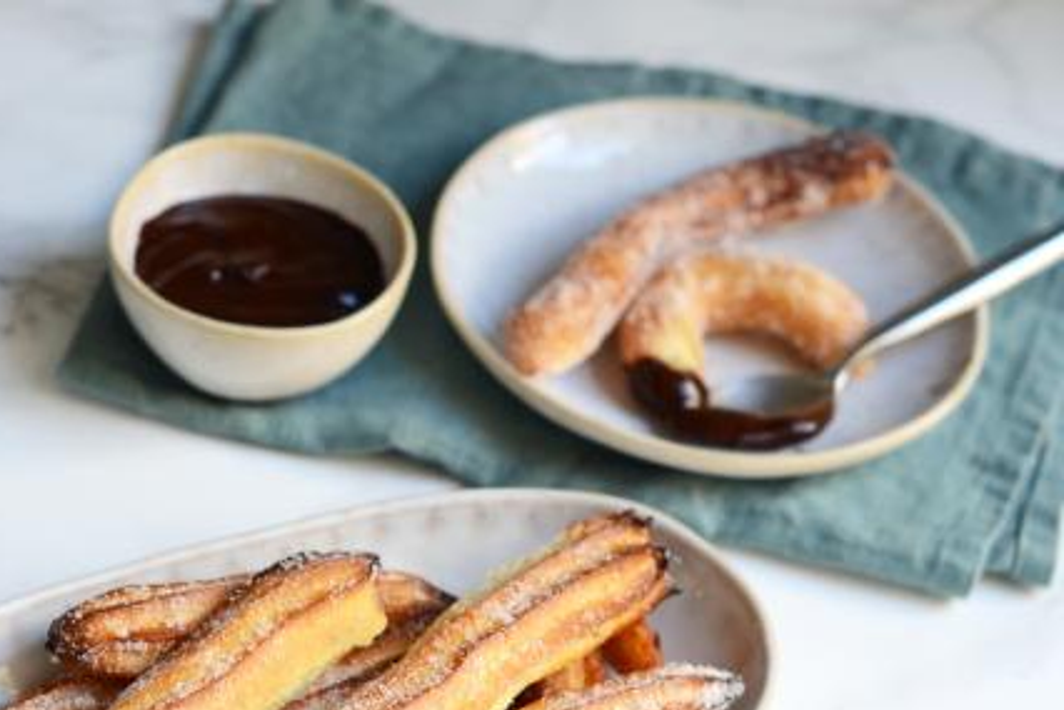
distance camera the oval white plate near <11, 656>
Use centimeters. Just the number.
88.6
So how far away from us is the small ceramic bowl near <256, 343> in this picture? Use centimeters. Just the number.
96.3
is the small ceramic bowl near <256, 343> thinner than 3.7 cm across
Answer yes or no.
no
